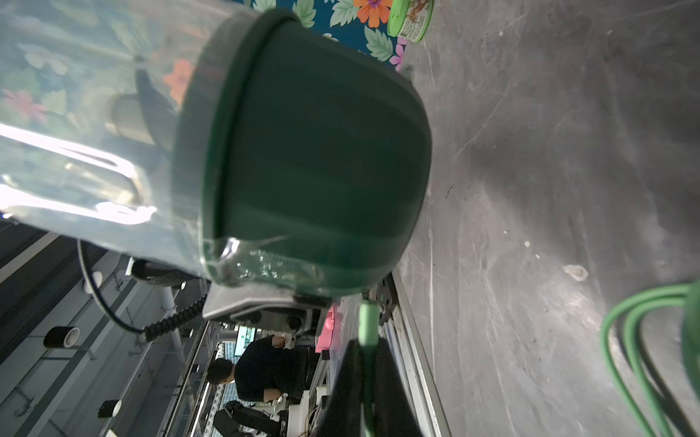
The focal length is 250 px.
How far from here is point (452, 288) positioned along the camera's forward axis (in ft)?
0.838

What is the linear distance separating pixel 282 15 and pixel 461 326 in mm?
257

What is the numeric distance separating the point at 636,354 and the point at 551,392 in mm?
55

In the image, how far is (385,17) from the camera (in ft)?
1.689

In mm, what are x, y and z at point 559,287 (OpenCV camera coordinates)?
(126, 45, 156)

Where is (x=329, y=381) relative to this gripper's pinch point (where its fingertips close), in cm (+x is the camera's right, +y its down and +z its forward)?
(-9.6, 42.3, 64.3)

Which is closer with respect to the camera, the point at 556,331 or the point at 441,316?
the point at 556,331

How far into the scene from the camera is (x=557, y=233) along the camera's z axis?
0.530ft

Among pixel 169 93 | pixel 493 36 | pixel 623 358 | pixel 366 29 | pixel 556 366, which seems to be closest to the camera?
pixel 169 93

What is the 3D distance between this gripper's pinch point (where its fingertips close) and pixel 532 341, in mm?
141

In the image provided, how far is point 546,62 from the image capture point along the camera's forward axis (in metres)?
0.186

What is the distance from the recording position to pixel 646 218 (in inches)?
4.76

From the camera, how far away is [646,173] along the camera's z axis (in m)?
0.123

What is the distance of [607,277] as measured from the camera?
0.133m

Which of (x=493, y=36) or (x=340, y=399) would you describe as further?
(x=493, y=36)

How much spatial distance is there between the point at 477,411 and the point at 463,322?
0.064 m

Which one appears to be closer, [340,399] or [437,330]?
[340,399]

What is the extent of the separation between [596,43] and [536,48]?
0.048 m

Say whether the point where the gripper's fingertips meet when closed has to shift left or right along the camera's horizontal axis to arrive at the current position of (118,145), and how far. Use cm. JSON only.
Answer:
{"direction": "left", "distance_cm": 5.9}

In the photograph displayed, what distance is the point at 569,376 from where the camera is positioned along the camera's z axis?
0.144 meters

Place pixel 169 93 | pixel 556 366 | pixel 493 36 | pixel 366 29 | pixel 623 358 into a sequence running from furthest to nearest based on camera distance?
pixel 366 29
pixel 493 36
pixel 556 366
pixel 623 358
pixel 169 93

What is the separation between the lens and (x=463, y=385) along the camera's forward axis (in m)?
0.224

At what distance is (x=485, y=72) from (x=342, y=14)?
391mm

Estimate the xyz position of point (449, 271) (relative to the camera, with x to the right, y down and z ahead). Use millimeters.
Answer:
(95, 59, 264)

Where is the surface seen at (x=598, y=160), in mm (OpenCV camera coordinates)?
(140, -29, 144)

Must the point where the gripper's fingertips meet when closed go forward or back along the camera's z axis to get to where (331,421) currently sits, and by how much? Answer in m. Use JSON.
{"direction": "back", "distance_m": 0.037}

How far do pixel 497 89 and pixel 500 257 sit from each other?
0.147 metres
